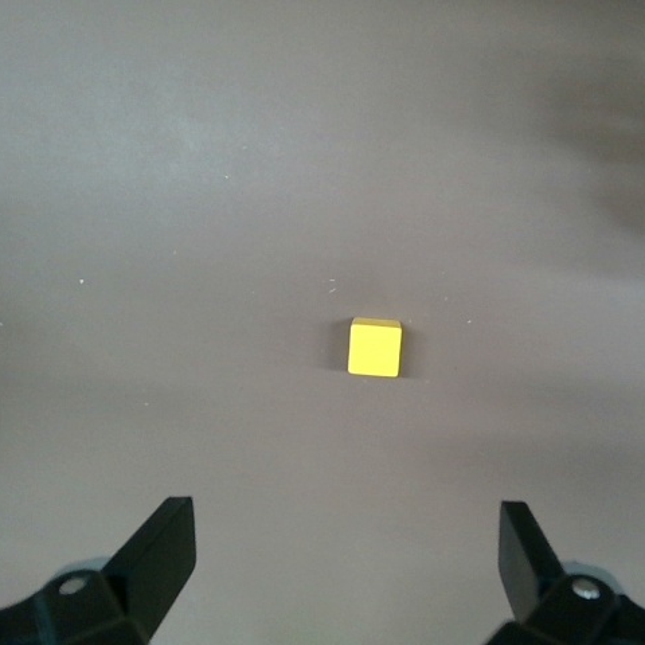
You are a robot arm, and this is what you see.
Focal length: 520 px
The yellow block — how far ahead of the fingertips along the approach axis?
Looks like 34.9 cm.
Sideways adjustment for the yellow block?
Should be 0.3 cm to the right.
